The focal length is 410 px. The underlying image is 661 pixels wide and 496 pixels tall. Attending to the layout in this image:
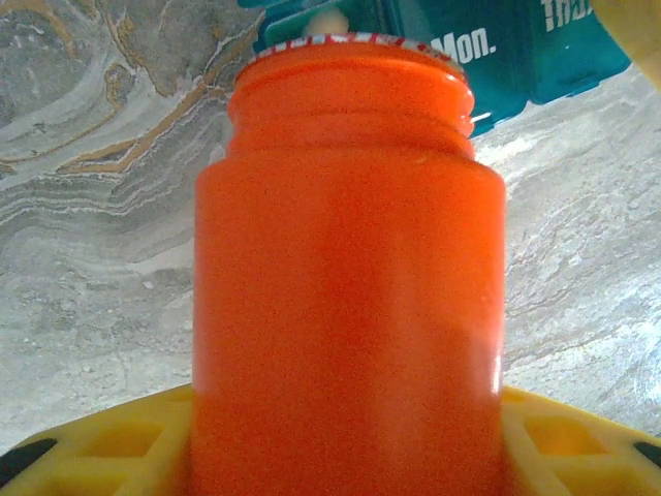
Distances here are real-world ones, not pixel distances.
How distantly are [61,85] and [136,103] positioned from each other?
17 millimetres

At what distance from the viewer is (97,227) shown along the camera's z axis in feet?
0.371

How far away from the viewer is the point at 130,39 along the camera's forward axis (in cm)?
9.7

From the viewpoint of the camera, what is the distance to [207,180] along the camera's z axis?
62 mm

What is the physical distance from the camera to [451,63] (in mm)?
63

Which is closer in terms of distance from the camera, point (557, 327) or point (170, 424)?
point (170, 424)

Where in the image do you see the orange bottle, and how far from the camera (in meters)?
(350, 288), 0.053 meters

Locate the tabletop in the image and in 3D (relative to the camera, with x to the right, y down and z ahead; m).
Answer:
(92, 206), at (-0.067, -0.012, 0.111)

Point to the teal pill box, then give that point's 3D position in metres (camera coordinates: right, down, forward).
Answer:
[515, 51], at (0.041, -0.045, 0.091)

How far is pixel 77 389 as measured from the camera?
0.133 metres

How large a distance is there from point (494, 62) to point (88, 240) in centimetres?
11.6

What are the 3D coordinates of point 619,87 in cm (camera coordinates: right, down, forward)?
(9.0, -5.1, 12.6)

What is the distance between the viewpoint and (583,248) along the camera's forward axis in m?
0.151

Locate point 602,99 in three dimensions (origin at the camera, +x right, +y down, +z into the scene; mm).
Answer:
(85, -47, 127)

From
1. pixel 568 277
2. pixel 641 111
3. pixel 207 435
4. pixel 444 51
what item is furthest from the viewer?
pixel 568 277

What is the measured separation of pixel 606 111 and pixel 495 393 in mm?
114

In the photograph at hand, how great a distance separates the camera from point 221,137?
0.110 metres

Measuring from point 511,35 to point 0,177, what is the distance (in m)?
0.130

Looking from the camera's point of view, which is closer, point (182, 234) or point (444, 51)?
point (444, 51)

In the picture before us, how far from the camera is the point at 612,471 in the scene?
0.175 ft
